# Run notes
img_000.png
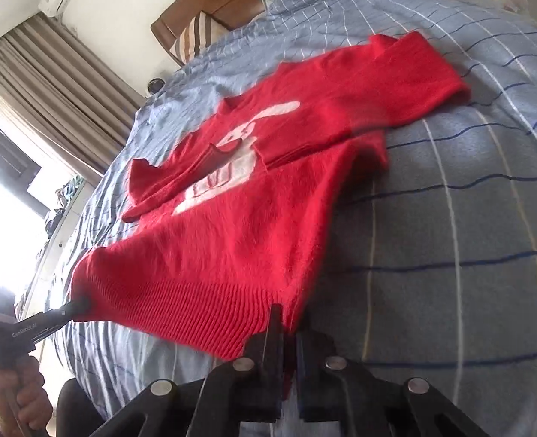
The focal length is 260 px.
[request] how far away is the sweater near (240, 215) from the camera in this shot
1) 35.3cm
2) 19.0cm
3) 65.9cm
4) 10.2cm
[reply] 2
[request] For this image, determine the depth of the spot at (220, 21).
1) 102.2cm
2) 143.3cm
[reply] 2
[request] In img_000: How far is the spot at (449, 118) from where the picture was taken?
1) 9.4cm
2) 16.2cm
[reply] 2
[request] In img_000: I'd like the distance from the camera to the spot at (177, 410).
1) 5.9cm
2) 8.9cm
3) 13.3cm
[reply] 1
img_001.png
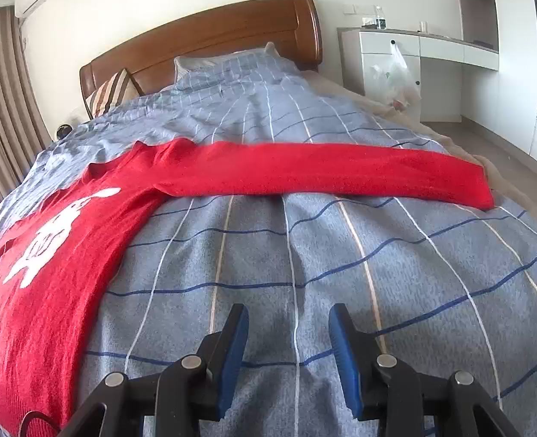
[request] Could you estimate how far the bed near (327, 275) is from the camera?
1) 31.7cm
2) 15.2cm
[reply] 2
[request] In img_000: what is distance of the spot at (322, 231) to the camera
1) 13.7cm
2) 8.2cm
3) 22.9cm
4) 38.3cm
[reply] 1
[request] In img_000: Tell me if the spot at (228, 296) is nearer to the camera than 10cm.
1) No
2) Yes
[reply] 1
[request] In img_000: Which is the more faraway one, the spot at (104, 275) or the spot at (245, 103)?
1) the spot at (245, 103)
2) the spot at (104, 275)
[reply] 1
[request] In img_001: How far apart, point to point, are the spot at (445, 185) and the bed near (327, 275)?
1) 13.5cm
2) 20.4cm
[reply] 1
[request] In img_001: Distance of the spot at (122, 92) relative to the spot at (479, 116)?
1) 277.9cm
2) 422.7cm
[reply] 1
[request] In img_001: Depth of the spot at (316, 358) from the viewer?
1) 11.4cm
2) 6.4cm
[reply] 1
